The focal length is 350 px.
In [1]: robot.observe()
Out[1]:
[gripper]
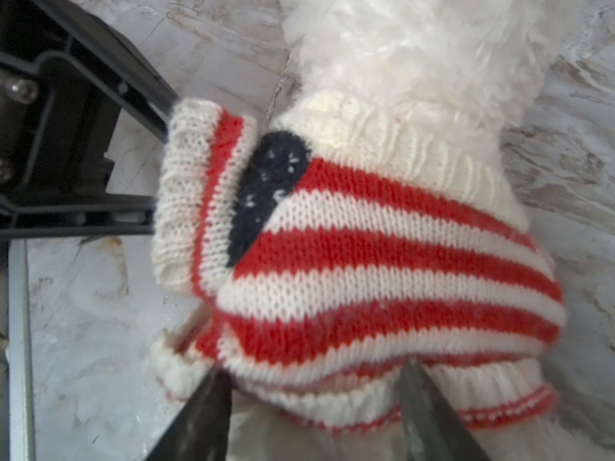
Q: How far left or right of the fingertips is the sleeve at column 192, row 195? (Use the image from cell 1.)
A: Close to 3.0 cm to the left.
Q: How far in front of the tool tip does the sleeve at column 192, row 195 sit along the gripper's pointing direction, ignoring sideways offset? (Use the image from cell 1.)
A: Close to 1.6 cm.
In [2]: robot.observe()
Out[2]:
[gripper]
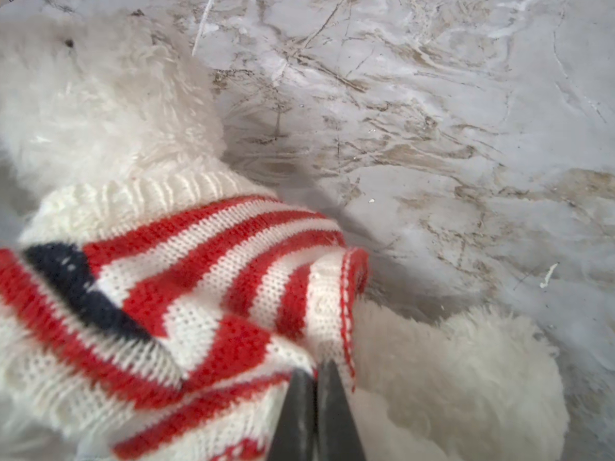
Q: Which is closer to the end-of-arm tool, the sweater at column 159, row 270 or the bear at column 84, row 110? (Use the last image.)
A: I'd say the sweater.
